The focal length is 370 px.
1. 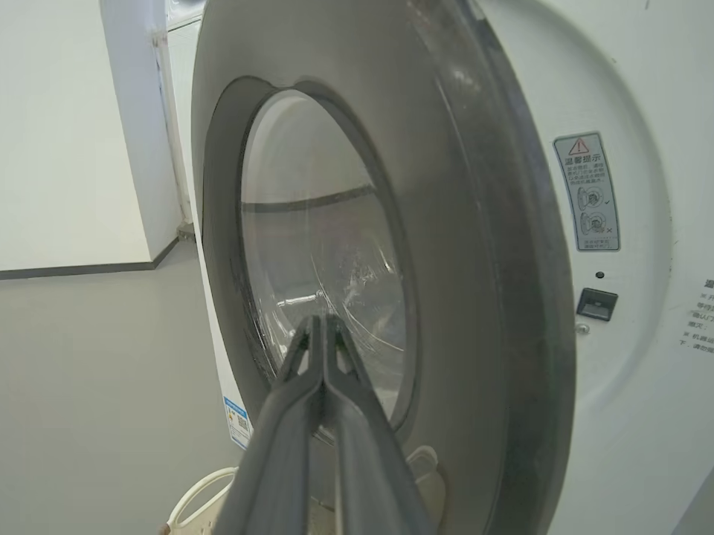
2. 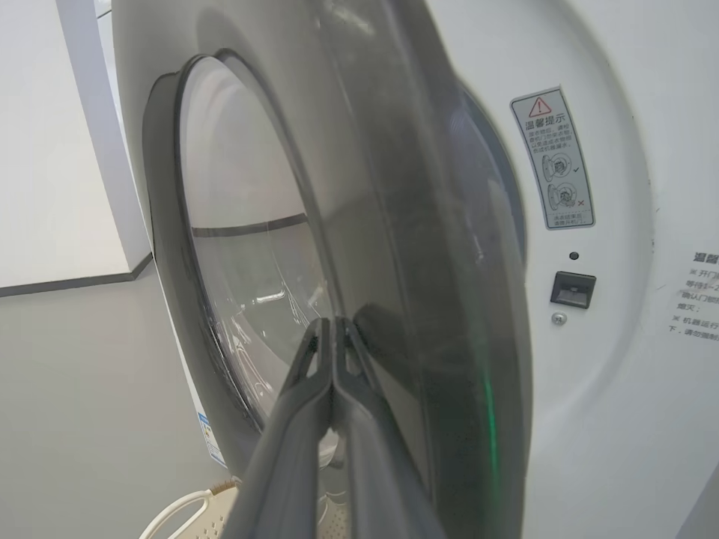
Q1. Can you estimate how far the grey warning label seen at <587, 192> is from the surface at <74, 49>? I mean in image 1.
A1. 1.685 m.

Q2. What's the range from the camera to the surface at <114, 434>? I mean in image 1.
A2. 0.674 m.

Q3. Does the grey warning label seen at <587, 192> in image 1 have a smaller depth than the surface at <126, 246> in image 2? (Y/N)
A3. Y.

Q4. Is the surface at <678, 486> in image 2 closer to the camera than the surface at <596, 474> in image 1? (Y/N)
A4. Y.

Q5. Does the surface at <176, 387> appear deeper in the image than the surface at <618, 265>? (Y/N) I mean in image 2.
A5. Y.

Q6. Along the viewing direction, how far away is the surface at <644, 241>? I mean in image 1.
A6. 0.246 m.

